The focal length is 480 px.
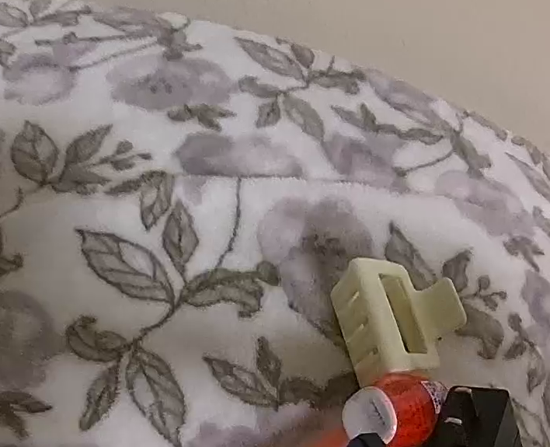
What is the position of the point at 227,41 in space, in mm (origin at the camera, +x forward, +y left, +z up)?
(326, 28, 131)

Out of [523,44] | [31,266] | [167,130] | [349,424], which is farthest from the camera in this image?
[523,44]

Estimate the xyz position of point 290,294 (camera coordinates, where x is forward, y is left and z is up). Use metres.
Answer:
(0.212, -0.007, -0.031)

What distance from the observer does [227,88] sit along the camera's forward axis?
293 mm

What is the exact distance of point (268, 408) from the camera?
0.178 m

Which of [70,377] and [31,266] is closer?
[70,377]

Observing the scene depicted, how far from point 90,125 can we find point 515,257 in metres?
0.258

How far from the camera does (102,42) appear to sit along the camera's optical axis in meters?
0.302

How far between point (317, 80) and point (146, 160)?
14.0 centimetres

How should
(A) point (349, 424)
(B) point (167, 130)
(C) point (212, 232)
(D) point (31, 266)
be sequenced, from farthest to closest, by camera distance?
(B) point (167, 130) → (C) point (212, 232) → (D) point (31, 266) → (A) point (349, 424)

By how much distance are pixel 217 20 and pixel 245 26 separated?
0.88 inches

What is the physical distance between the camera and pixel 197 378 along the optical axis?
0.179 metres

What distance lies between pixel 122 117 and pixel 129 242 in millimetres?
88

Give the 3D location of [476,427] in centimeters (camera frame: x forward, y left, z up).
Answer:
(14.8, -7.5, -6.6)

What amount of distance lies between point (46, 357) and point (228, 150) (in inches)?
5.70

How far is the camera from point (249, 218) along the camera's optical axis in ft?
0.752

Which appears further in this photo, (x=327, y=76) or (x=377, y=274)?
(x=327, y=76)

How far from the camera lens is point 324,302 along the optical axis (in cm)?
21.3

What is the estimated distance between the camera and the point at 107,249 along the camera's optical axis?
20.4cm

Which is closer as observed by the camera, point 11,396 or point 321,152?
point 11,396

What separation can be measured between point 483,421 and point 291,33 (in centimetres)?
30.0

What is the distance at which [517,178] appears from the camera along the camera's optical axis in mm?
312

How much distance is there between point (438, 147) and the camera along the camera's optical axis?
1.003ft
